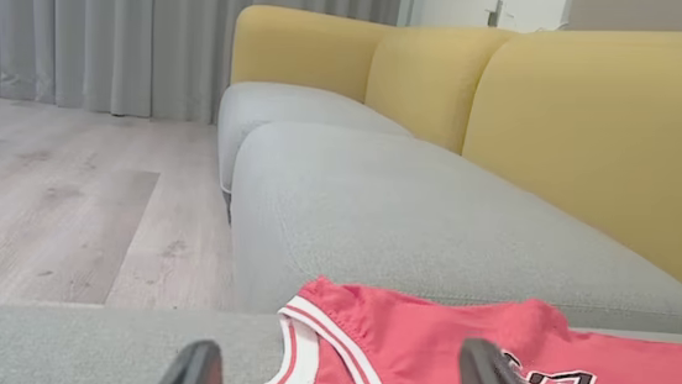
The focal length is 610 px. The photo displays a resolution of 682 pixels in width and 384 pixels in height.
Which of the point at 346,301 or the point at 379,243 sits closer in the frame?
the point at 346,301

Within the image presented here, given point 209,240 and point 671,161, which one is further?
point 209,240

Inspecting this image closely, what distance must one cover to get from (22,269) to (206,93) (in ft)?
8.082

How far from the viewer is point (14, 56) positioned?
3.436m

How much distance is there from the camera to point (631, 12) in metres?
1.622

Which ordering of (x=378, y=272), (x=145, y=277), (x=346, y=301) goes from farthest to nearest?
(x=145, y=277) > (x=378, y=272) > (x=346, y=301)

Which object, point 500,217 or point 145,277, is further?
point 145,277

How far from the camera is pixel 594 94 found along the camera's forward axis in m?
1.168

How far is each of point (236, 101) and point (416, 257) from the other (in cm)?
167.8

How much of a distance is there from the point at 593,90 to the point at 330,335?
973 mm

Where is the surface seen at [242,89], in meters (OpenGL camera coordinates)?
(-0.388, 0.394, -2.496)

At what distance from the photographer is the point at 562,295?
26.28 inches

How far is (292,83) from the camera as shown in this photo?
2.870 metres

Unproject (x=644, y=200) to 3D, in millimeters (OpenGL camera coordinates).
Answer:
(478, -14, -966)

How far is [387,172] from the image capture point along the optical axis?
1048 mm

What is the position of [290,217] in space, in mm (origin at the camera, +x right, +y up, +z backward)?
(-66, -35, -798)

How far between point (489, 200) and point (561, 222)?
11.3 cm

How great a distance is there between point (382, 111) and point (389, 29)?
508 mm

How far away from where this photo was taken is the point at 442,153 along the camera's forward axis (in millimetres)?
1403

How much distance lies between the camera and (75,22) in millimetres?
3462

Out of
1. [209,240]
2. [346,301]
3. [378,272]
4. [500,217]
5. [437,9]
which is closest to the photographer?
[346,301]

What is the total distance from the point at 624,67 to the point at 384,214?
584 mm

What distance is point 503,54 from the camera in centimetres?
161.7
